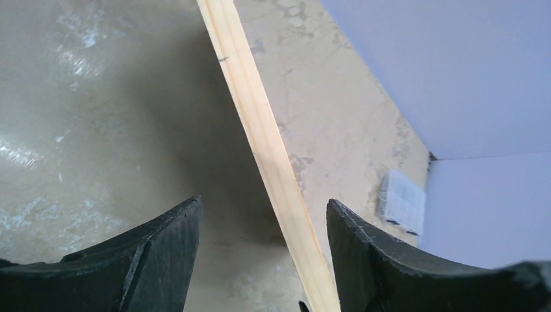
Along the approach direction, how far must the gripper still advance to reach the spot located at column 260, row 130? Measure in cm. Roughly is fine.

5 cm

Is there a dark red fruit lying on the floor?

No, there is no dark red fruit on the floor.

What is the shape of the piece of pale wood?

It is a long, straight, narrow rectangular bar.

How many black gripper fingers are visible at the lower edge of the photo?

Two black gripper fingers are visible.

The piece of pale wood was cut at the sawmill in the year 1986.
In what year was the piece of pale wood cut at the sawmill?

In 1986.

